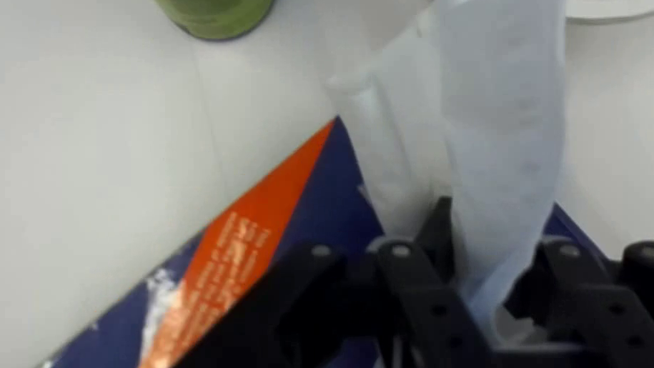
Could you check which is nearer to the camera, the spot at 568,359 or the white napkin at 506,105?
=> The spot at 568,359.
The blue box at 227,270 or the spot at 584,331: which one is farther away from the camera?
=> The blue box at 227,270.
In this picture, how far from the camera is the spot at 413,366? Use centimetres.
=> 8.8 cm.
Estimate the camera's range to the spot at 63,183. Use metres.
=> 0.229 m.
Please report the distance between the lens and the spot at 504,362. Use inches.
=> 3.5 in.
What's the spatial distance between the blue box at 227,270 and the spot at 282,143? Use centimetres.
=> 6.8 cm.
